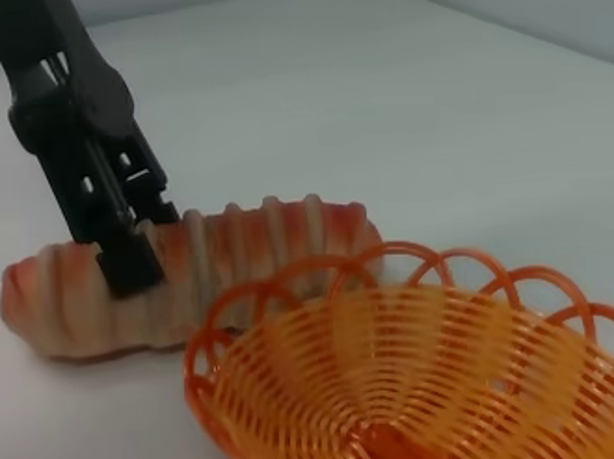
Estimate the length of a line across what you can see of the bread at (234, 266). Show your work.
Actual span ≈ 14.5 cm
Edges: (7, 323), (379, 230)
Span in the image = √((379 - 7)² + (323 - 230)²) = 383 px
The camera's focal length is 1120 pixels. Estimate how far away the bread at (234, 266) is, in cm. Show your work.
Distance = focal length × actual span / span in the image = 1120 × 14.5 / 383 = 42.4 cm
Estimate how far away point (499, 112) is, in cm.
66.3
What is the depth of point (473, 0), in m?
0.866
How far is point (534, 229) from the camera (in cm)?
51.3
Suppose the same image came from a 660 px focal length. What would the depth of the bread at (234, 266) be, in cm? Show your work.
Distance = focal length × actual span / span in the image = 660 × 14.5 / 383 = 25.0 cm
